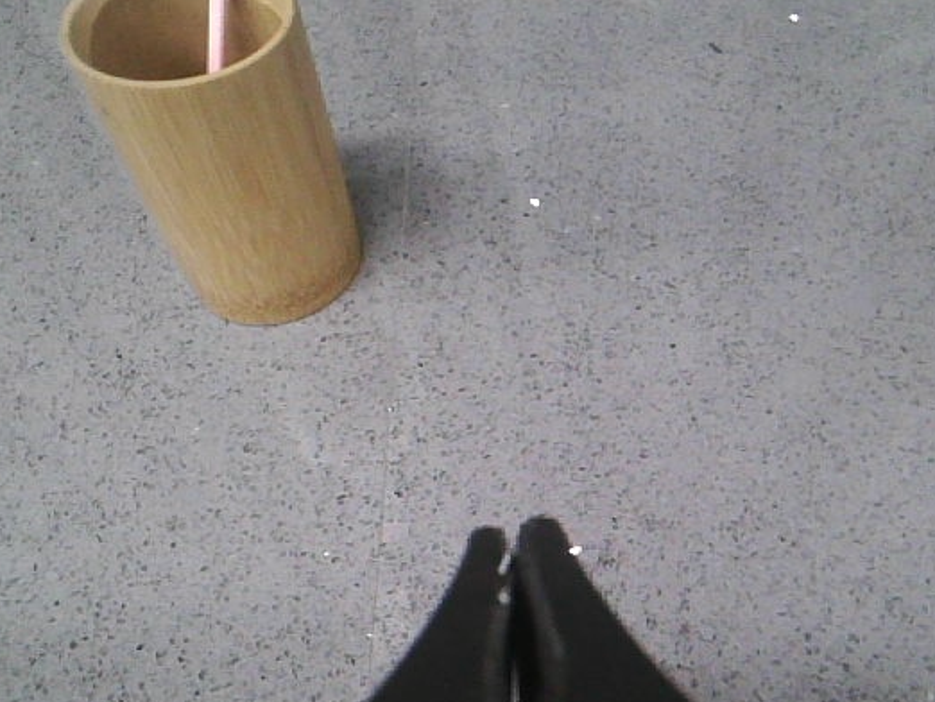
Forward gap along the gripper's axis between gripper tips and the pale pink chopstick (millimeters)? Answer in JSON. Answer: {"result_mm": 251}
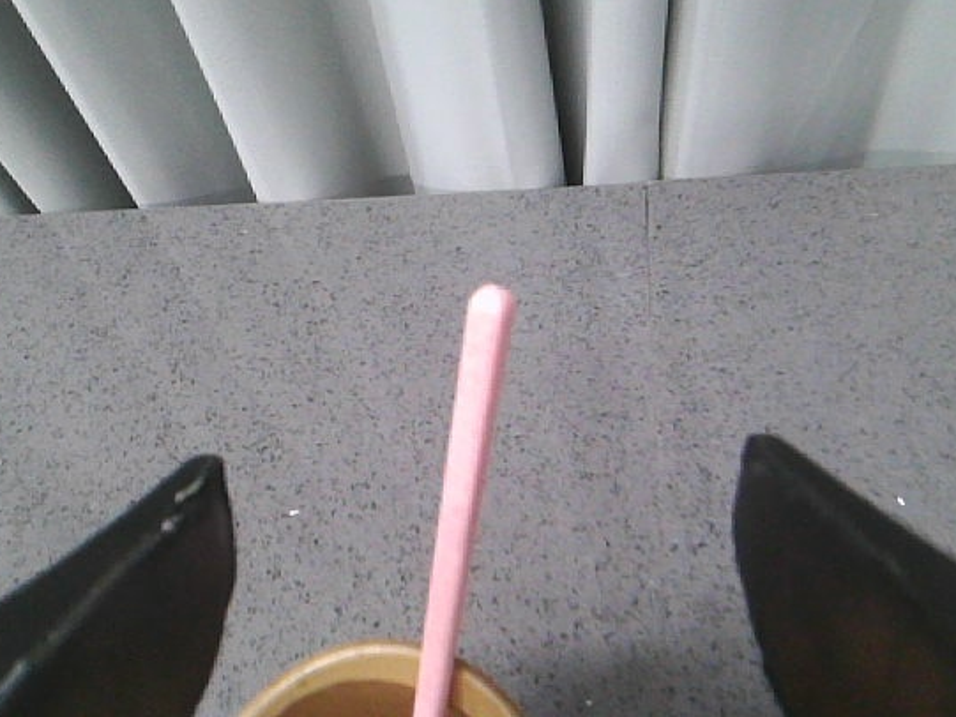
Forward gap along the gripper's axis between gripper tips and the pale pink chopstick (millimeters)? Answer in JSON. Answer: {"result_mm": 43}
